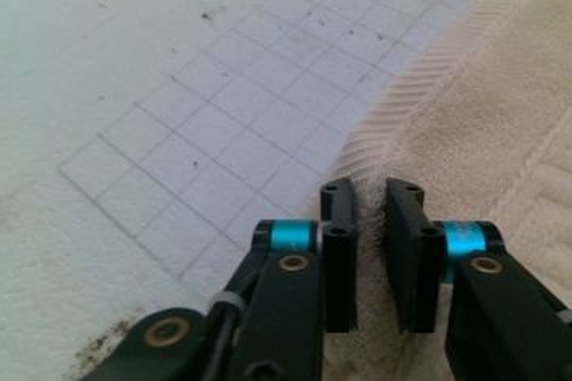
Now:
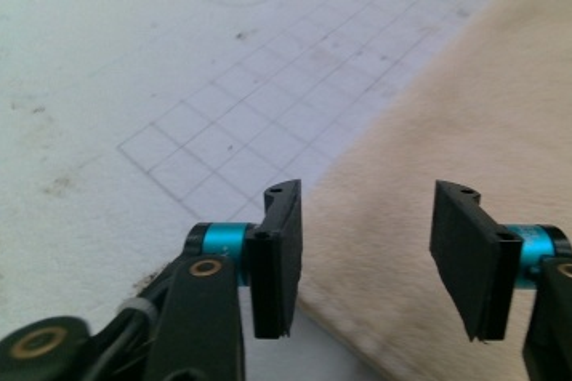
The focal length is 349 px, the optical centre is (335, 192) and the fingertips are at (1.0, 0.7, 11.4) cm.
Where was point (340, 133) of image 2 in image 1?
[329, 138]
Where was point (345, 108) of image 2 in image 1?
[335, 104]
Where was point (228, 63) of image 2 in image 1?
[191, 51]
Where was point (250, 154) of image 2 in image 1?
[220, 171]
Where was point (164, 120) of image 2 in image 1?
[114, 131]
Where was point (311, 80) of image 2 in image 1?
[293, 70]
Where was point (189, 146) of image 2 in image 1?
[146, 164]
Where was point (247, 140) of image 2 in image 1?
[216, 152]
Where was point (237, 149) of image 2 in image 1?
[204, 165]
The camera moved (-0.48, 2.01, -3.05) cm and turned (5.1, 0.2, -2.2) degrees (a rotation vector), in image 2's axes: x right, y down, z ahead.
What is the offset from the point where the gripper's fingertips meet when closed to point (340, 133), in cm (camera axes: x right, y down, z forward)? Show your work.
Match in image 1: (329, 138)
Lens distortion: small
Corrected for the turn = (329, 138) rotated by (-5.1, -0.2, 2.2) degrees = (329, 169)
Parallax in y = 169 − 133 = 36 px
Pixels from centre = 169 − 192 = -23 px
Depth = (focal length × move down − pixels from centre × move ahead) / parallax = (349 × 2.01 − (-23) × (-3.05)) / 36 = (701.49 − 70.15) / 36 = 631.34 / 36 = 17.5 cm
Right of the camera = (x − centre x) × depth / focal length = (340 − 335) × 17.5 / 349 = 0.3 cm
Down from the camera = (y − centre y) × depth / focal length = (133 − 192) × 17.5 / 349 = -3.0 cm
Offset = (right, down, depth) − fingertips = (0.3, -3.0, 17.5) − (1.0, 0.7, 11.4) = (-0.7, -3.7, 6.1) cm
Would closing now pinch that exact spot? no
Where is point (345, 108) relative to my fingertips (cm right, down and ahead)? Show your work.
Match in image 1: (335, 104)
Lens distortion: small
Corrected for the turn = (335, 104) rotated by (-5.1, -0.2, 2.2) degrees = (337, 136)
Parallax in y = 136 − 108 = 28 px
Pixels from centre = 136 − 192 = -56 px
Depth = (focal length × move down − pixels from centre × move ahead) / parallax = (349 × 2.01 − (-56) × (-3.05)) / 28 = (701.49 − 170.8) / 28 = 530.69 / 28 = 19.0 cm
Right of the camera = (x − centre x) × depth / focal length = (345 − 335) × 19.0 / 349 = 0.5 cm
Down from the camera = (y − centre y) × depth / focal length = (108 − 192) × 19.0 / 349 = -4.6 cm
Offset = (right, down, depth) − fingertips = (0.5, -4.6, 19.0) − (1.0, 0.7, 11.4) = (-0.5, -5.3, 7.6) cm
Would closing now pinch that exact spot? no
